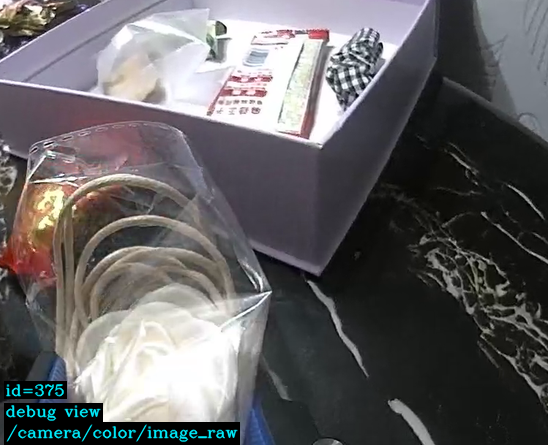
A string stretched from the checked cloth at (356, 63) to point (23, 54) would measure 206 millimetres.
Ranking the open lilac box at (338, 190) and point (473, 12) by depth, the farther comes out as point (473, 12).
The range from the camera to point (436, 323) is 160 millimetres.
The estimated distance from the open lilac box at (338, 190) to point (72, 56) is 226 millimetres.
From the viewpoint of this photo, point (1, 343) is 158 millimetres away.
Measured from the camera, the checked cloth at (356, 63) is 230 millimetres away.
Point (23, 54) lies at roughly 245 millimetres from the camera.
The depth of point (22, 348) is 156 millimetres.
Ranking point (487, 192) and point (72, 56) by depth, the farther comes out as point (72, 56).
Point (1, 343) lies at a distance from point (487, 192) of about 235 millimetres.
